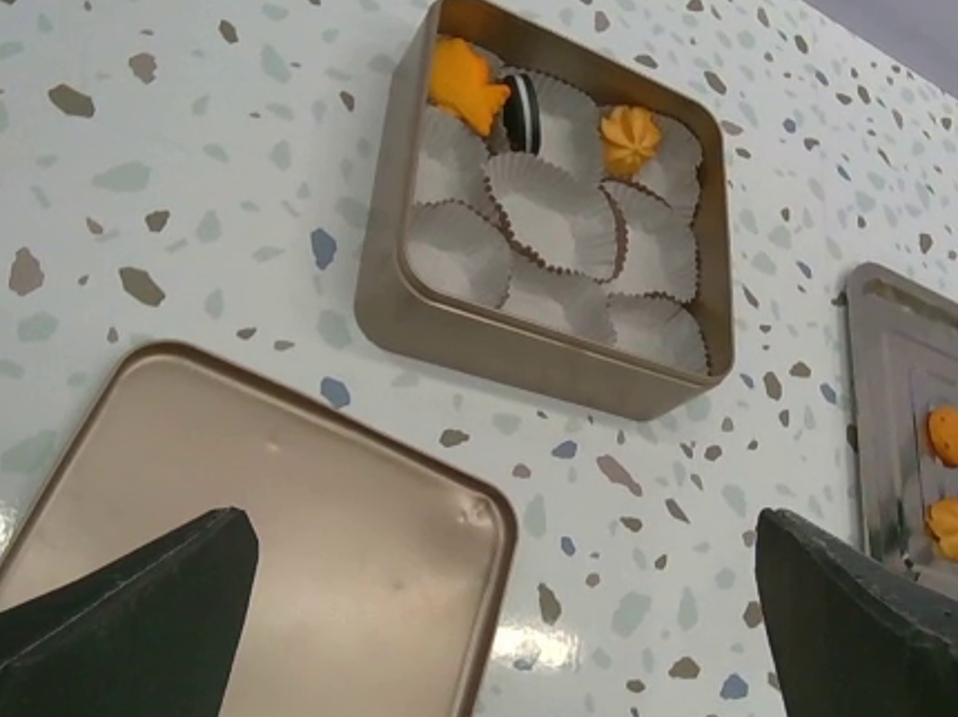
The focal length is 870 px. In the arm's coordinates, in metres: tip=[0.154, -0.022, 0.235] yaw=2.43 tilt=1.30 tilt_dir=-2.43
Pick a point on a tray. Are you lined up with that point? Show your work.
Tray: at (384, 566)
Spot straight below the gripper: (236, 662)
Gap right in the image ≈ 0.056 m
Gap up in the image ≈ 0.043 m
Image right, in the arm's axes = (cos(yaw), sin(yaw)) = (cos(2.43), sin(2.43)) = (-0.757, 0.653)
Image up, in the arm's axes = (-sin(yaw), cos(yaw)) = (-0.653, -0.757)
Move = gap right * image right + gap up * image up = 0.056 * (-0.757, 0.653) + 0.043 * (-0.653, -0.757) = (-0.070, 0.004) m
Target = tip + move = (0.154, -0.022) + (-0.070, 0.004) = (0.084, -0.018) m
Distance to move = sqrt((-0.070)^2 + 0.004^2) = 0.070 m
Lined up (within 0.02 m)? 0.070 >= 0.02, so no
